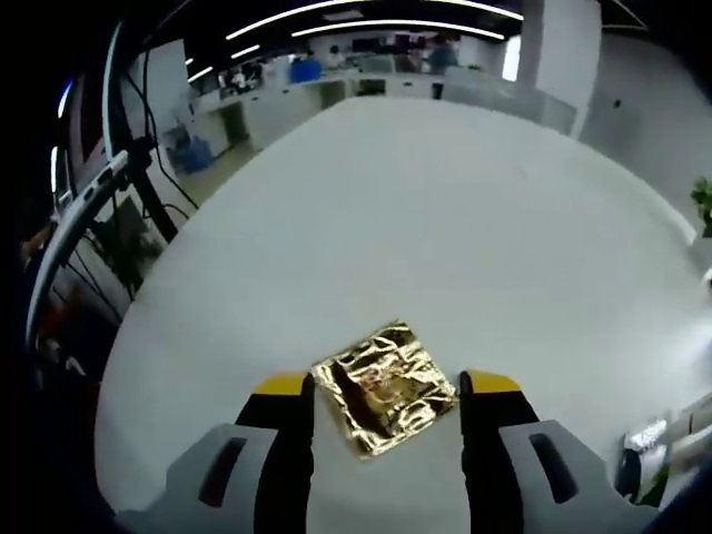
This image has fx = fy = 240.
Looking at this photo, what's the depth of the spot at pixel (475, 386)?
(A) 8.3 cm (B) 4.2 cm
(A)

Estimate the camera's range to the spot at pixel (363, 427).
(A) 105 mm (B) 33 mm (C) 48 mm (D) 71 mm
(A)

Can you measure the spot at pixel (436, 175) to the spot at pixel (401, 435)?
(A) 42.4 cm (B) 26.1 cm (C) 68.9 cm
(B)

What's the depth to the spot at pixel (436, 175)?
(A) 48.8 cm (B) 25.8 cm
(B)

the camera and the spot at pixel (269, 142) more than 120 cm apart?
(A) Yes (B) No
(A)

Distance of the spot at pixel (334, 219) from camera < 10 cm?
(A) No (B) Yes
(A)

